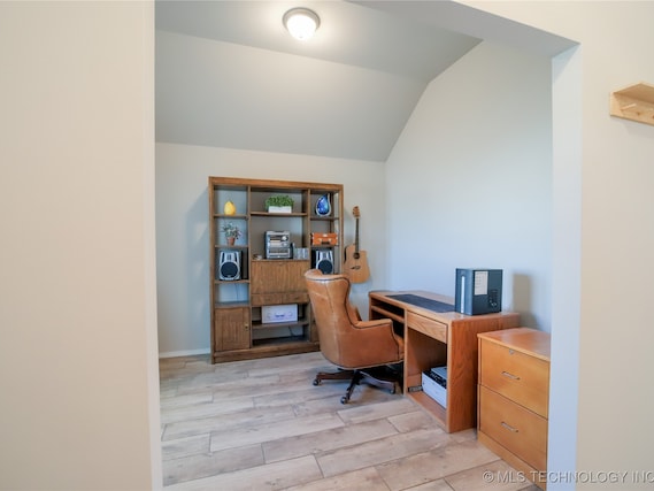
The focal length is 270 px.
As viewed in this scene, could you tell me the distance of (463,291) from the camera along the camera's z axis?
1.90m

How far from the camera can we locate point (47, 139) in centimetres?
62

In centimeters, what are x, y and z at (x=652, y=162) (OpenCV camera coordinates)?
(150, -38, 128)

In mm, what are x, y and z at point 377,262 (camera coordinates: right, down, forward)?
(687, 235, 3741)

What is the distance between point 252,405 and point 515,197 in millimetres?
2539

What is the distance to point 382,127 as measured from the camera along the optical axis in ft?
10.9

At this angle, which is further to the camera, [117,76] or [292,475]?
[292,475]

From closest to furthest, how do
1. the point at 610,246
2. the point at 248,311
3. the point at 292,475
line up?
the point at 610,246, the point at 292,475, the point at 248,311

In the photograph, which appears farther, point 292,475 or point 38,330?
point 292,475

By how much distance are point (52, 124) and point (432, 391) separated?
251 centimetres

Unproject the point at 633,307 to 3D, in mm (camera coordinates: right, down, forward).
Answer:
(1387, 281, 1249)

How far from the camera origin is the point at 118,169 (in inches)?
25.9

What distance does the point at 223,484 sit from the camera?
4.53ft

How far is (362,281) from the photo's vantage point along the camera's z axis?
351 centimetres

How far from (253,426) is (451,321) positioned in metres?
1.49

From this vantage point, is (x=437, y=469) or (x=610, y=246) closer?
(x=610, y=246)

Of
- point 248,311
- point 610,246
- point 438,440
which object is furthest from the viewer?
point 248,311

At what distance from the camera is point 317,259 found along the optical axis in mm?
3224

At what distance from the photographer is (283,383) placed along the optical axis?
243 cm

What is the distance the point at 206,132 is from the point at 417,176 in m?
2.41

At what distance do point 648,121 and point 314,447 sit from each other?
2.38m

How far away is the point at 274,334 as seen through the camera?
11.2ft

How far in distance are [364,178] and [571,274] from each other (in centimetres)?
279
